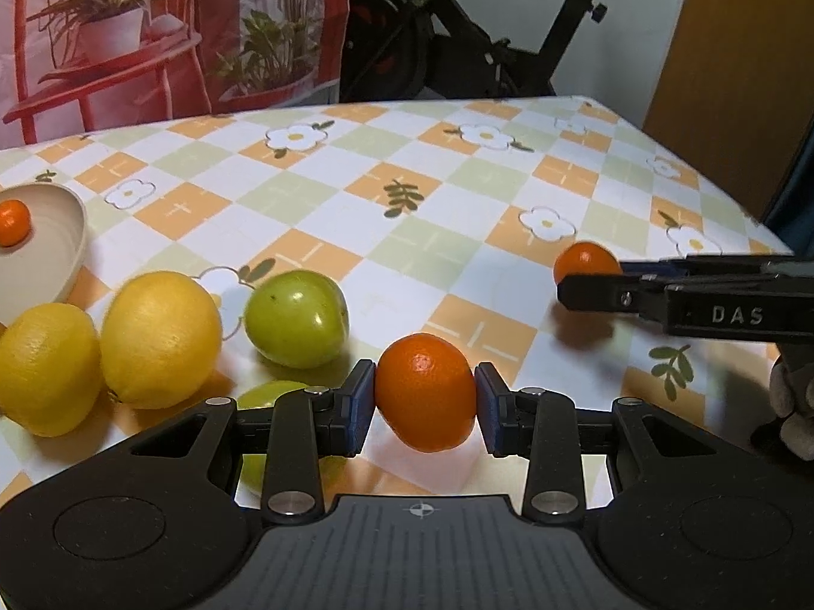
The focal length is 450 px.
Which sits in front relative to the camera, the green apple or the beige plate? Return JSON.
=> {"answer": "green apple"}
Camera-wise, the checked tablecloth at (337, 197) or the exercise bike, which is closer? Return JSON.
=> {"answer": "checked tablecloth"}
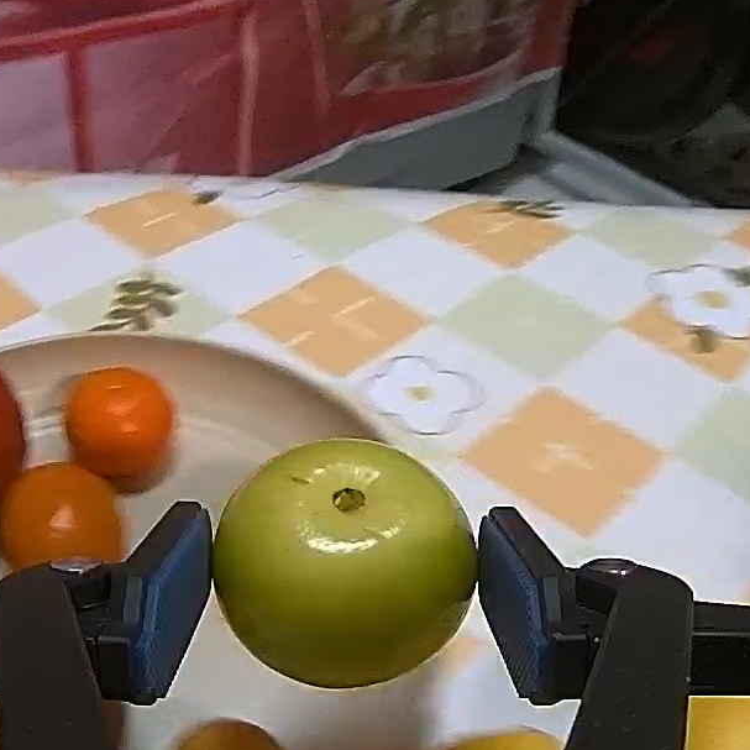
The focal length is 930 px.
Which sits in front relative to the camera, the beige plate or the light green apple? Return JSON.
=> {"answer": "light green apple"}
